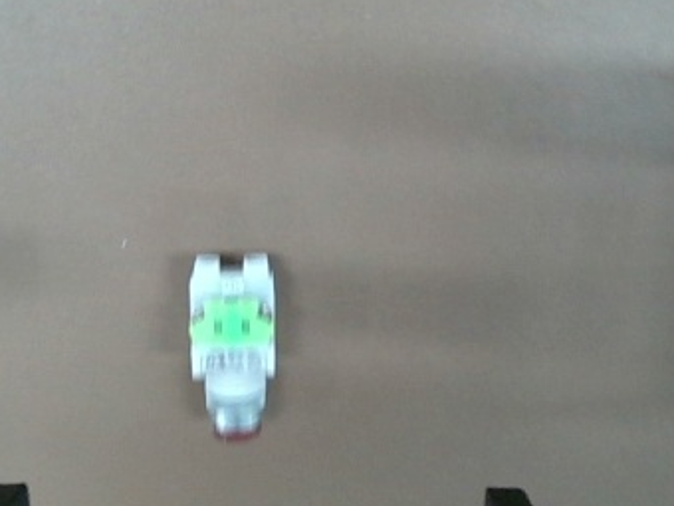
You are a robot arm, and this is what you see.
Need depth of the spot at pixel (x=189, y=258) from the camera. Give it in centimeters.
The depth is 35.4 centimeters.

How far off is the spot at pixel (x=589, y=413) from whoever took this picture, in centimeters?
I'd estimate 40.3 centimeters.

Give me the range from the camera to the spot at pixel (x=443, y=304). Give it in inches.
About 14.8 inches.

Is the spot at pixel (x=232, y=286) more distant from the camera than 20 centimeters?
Yes

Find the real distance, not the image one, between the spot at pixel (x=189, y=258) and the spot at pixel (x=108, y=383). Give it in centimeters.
Around 7.5 centimeters, point to point.

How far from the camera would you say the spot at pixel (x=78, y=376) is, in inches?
It's roughly 14.3 inches from the lens.

